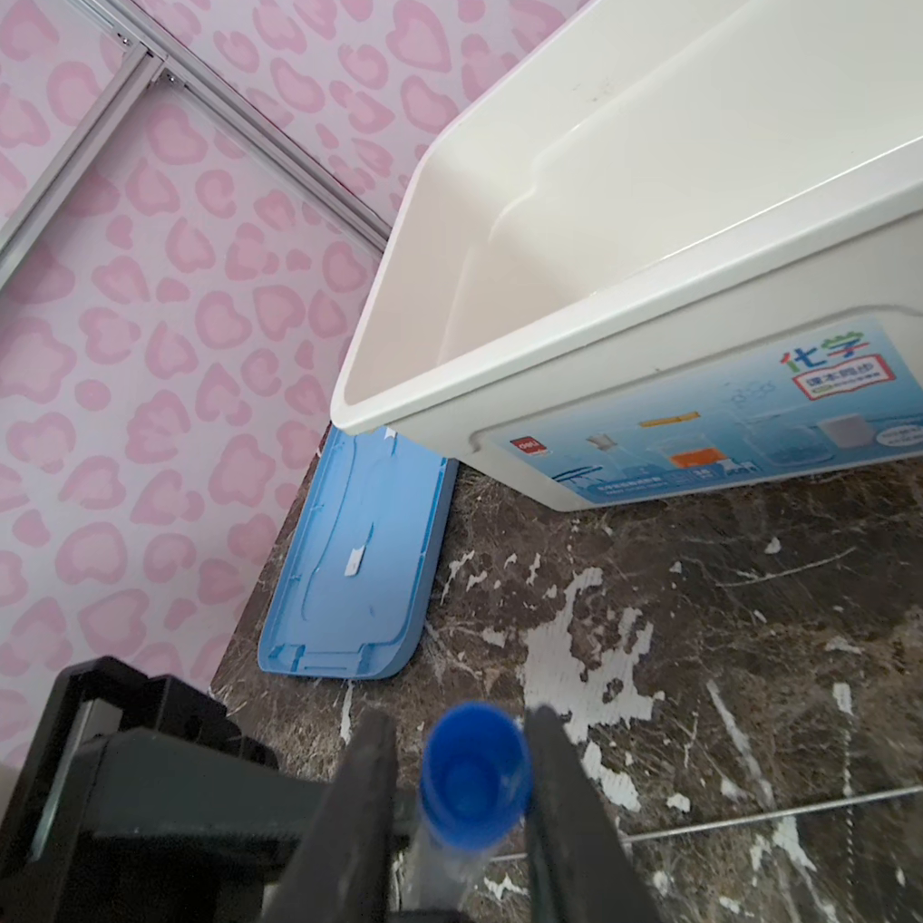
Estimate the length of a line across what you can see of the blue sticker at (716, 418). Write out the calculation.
Physical size ≈ 17.7 cm
Edge pixels: (518, 456), (916, 380)
Size in the image = √((916 - 518)² + (456 - 380)²) = 405 px
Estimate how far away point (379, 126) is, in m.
0.746
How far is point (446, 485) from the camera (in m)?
0.514
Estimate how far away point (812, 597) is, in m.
0.277
